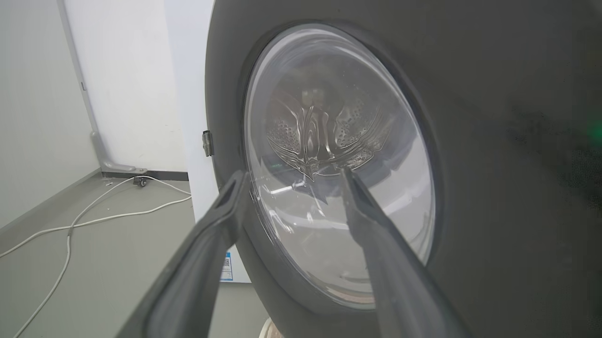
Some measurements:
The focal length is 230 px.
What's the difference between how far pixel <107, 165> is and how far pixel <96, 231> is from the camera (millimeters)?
271 millimeters
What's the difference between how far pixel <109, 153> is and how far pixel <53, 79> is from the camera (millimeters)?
263 millimeters
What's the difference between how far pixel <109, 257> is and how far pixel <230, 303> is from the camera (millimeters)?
116 millimeters
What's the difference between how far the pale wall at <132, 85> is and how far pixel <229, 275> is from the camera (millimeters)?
336 millimeters
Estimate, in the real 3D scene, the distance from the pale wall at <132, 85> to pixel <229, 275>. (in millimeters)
897 millimeters
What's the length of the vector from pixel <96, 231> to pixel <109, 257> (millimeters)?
180 millimeters
